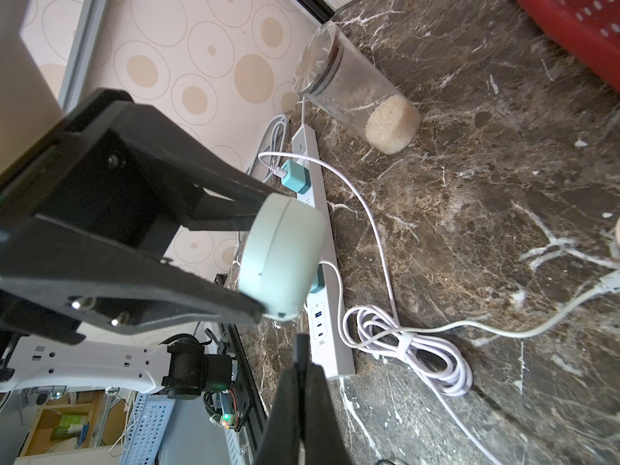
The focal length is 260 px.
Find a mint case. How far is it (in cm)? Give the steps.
Pixel: (281, 259)
Edge pixels: (244, 247), (317, 268)
Size in pixels = √((317 − 244)² + (268 − 247)²) = 76 px
True size ≈ 2.6 cm
Distance = focal length × true size ÷ size in pixels = 260 × 2.6 ÷ 76 = 8.9 cm
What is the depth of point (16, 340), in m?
0.33
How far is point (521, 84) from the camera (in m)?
0.25
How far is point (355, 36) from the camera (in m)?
0.51
